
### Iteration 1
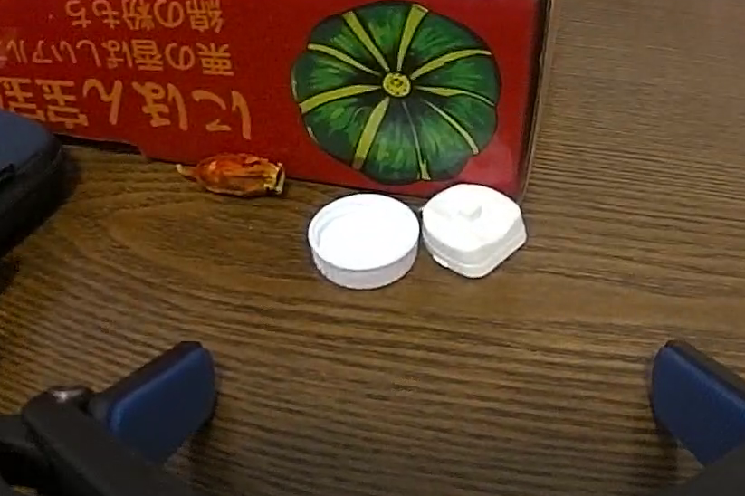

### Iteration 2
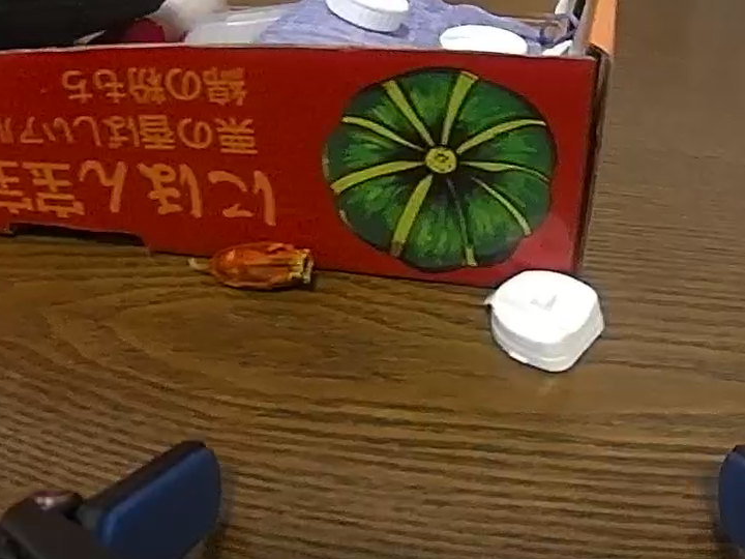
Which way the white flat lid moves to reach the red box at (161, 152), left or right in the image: left.

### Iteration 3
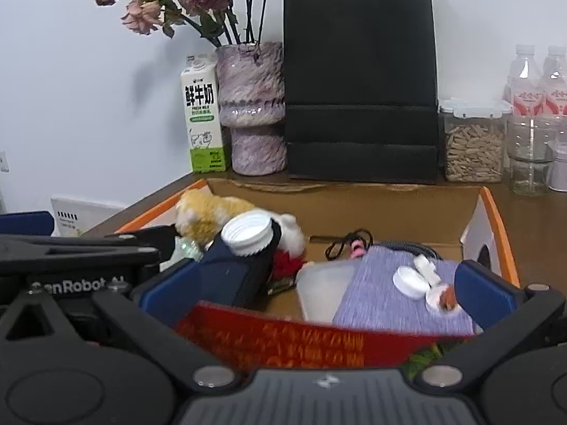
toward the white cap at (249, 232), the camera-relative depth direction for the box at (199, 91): closer
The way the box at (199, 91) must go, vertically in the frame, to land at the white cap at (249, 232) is down.
